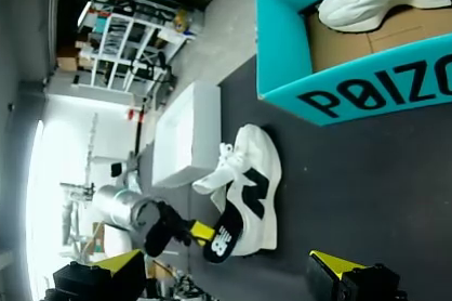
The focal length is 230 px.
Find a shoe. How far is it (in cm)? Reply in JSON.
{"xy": [243, 183], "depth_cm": 45.4}
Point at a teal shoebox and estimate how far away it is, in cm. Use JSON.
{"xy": [400, 67], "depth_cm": 17.3}
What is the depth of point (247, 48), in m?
1.962
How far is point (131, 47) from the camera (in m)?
3.614
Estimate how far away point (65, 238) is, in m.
1.320
